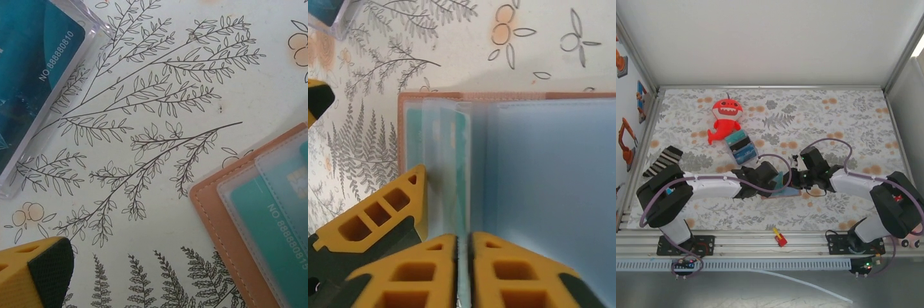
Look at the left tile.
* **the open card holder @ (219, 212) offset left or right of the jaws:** 1 cm to the right.
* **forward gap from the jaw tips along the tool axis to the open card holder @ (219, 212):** 2 cm.
